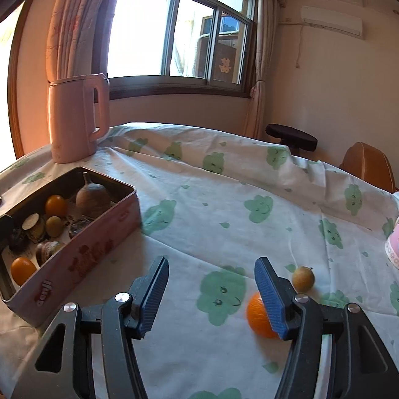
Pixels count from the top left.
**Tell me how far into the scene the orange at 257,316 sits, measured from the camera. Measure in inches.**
Estimated at 5 in.

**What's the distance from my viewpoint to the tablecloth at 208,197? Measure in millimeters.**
Around 293 mm.

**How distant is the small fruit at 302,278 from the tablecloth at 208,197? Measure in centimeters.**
18 cm or so.

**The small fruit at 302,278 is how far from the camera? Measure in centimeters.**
About 15 cm.

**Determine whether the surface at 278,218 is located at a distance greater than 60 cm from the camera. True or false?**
False.

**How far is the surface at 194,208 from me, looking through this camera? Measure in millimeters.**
It's 265 mm away.

